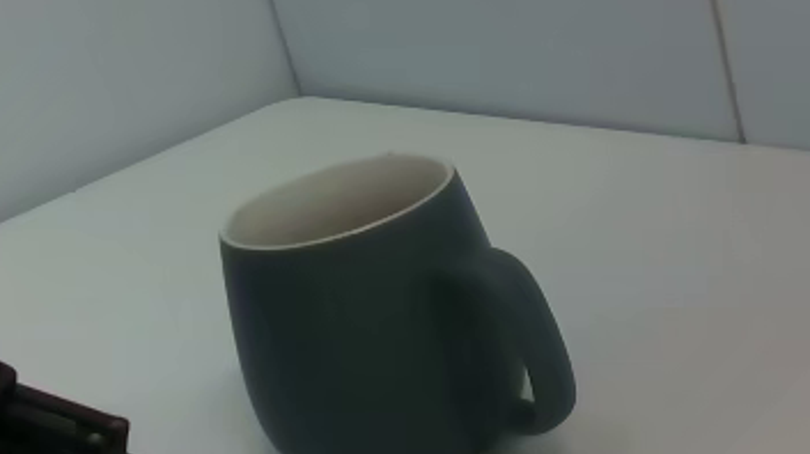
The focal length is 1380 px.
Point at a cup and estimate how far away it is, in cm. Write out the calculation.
Position in the image: (393, 333)
Edges: (243, 376), (523, 265)
Size in pixels = sqrt((523 - 243)**2 + (376 - 265)**2) = 301 px
True size ~ 10.1 cm
Distance = focal length * true size / size in pixels = 1380 * 10.1 / 301 = 46.3 cm
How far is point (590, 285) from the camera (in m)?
0.549
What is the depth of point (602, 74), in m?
0.702
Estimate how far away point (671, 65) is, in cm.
66.0
